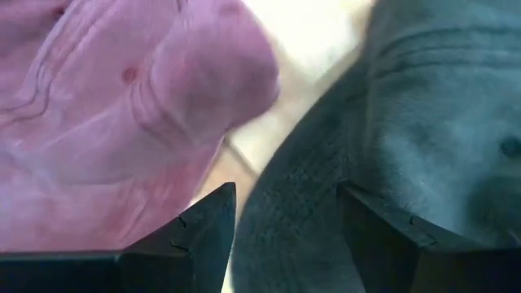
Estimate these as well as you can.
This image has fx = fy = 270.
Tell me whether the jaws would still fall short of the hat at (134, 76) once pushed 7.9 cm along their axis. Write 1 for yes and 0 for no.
0
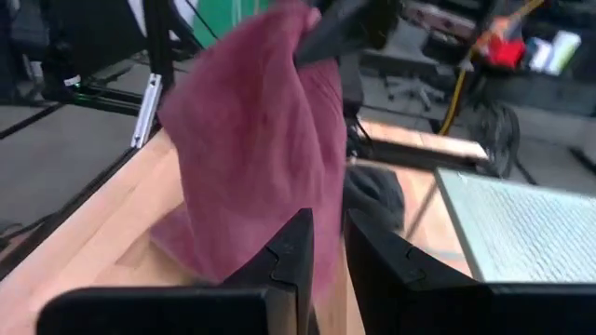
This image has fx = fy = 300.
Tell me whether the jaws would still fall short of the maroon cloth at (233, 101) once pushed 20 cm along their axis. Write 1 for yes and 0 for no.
0
